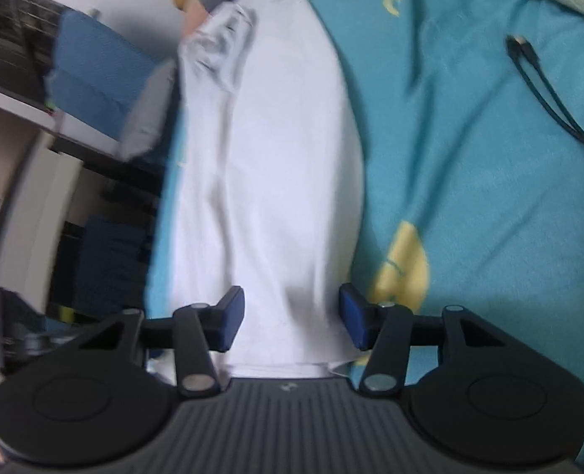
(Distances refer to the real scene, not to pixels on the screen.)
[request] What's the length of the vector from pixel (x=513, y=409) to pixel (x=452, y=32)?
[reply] roughly 25.5 cm
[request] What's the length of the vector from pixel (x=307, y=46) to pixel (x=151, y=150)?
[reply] roughly 69.7 cm
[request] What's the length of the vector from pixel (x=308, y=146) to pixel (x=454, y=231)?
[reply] roughly 13.0 cm
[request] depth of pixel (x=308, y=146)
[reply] 23.3 cm or so.
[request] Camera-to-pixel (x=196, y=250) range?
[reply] Somewhere near 30.9 cm.
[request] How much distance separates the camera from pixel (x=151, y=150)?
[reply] About 82.8 cm from the camera.
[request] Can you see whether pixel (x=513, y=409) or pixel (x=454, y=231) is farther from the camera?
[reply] My answer is pixel (x=454, y=231).
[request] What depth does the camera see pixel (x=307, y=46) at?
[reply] About 28.2 cm.
